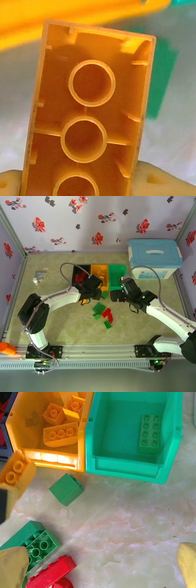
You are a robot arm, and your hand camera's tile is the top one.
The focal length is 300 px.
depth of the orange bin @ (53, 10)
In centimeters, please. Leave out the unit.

13.5

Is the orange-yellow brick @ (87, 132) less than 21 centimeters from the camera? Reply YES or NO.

YES

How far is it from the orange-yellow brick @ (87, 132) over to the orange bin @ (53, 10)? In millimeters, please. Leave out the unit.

72

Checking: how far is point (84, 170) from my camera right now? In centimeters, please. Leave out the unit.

8.2

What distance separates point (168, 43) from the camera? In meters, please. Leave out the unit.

0.187

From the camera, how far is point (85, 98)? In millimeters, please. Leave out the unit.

82

